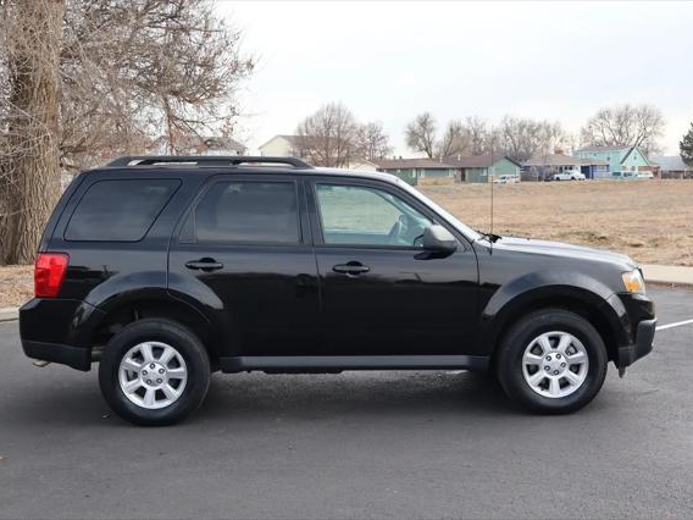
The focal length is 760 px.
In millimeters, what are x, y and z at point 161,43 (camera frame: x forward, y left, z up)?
(16662, 4051, 4746)

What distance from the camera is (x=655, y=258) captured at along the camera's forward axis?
16693 millimetres

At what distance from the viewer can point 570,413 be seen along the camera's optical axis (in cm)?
568

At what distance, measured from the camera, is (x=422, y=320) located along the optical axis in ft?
18.3

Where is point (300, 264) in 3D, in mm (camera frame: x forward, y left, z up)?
(5554, 334, -31)

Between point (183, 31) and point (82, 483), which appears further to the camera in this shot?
point (183, 31)

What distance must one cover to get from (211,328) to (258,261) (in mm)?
595

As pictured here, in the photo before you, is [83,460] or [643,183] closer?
[83,460]

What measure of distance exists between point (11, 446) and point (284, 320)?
2038mm

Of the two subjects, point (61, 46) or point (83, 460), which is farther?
point (61, 46)

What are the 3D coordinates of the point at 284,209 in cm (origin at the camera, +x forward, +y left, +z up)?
(569, 46, 38)

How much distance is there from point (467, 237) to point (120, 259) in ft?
8.39

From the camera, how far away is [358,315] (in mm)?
5560

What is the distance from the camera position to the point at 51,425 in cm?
557

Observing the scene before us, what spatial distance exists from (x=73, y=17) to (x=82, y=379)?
980 centimetres

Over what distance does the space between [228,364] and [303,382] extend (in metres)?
1.27

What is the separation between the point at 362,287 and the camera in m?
5.55

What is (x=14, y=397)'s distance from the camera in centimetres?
635

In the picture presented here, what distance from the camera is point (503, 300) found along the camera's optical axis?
18.3 ft

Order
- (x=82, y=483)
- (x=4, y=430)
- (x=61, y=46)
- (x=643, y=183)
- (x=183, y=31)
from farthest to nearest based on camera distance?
1. (x=643, y=183)
2. (x=183, y=31)
3. (x=61, y=46)
4. (x=4, y=430)
5. (x=82, y=483)

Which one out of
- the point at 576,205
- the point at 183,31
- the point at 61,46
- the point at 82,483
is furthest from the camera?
the point at 576,205

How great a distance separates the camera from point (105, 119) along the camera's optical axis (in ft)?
50.4

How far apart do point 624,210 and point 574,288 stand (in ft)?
122
